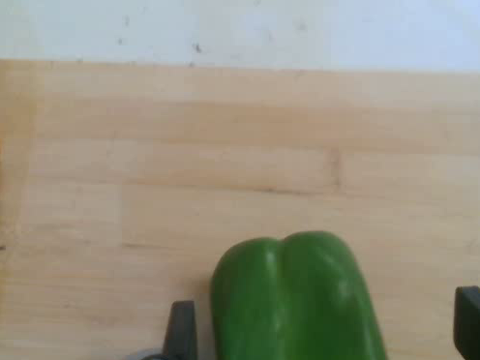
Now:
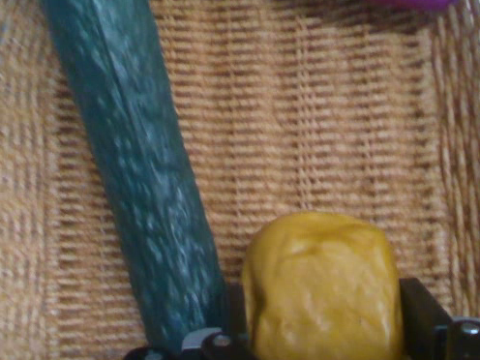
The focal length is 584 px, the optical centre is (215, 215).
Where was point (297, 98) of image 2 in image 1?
out of view
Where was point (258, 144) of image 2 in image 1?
out of view
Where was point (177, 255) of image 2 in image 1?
out of view
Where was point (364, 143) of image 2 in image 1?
out of view
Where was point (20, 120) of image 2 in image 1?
out of view
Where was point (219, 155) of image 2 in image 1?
out of view
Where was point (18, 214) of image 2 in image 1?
out of view
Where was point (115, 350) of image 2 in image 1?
out of view
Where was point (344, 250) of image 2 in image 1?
out of view
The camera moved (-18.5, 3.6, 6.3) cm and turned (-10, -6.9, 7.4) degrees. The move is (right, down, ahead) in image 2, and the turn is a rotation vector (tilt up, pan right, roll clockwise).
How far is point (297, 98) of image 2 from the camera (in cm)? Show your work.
Same point in image 1: out of view, so can't triangulate
Depth by eye ≈ 24.8 cm
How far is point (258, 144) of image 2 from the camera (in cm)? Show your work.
Same point in image 1: out of view, so can't triangulate
Depth by eye ≈ 24.9 cm
